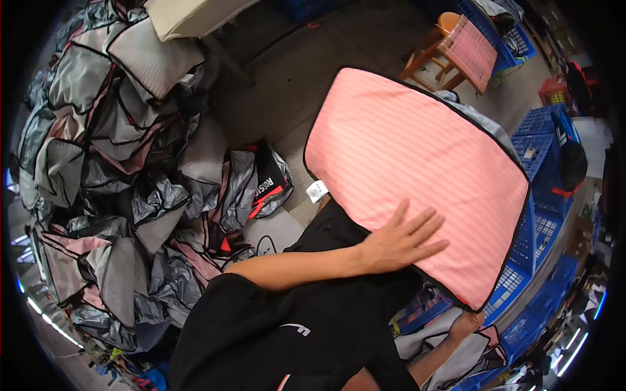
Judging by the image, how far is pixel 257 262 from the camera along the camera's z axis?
13.68 inches

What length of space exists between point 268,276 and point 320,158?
0.960 feet

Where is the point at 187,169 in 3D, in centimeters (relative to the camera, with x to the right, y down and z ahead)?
(-54.7, -10.4, 74.4)

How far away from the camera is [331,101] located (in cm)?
47.0

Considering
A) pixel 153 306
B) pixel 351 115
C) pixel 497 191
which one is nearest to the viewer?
pixel 497 191

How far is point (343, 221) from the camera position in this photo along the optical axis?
435mm

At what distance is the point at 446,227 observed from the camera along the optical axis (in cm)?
31.7

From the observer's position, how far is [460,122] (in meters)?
0.329

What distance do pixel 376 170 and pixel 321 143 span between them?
0.152 meters

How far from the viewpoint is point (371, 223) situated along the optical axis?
38.6 cm

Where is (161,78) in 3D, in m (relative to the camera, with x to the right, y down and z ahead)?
(-0.474, -0.362, 0.409)

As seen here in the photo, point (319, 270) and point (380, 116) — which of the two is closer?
point (319, 270)

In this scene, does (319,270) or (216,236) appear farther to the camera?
(216,236)

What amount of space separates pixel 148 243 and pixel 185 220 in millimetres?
276

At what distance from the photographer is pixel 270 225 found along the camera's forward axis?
1.127m

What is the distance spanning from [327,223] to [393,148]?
0.744 feet

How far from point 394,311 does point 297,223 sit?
2.551 feet

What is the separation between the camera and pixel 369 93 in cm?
42.1

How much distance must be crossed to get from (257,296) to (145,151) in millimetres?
694

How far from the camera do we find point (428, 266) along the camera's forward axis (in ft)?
1.032

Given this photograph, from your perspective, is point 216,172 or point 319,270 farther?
point 216,172

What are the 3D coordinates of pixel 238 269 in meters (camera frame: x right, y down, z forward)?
(-0.142, 0.145, 0.341)

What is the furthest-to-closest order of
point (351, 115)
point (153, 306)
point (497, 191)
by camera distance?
point (153, 306), point (351, 115), point (497, 191)
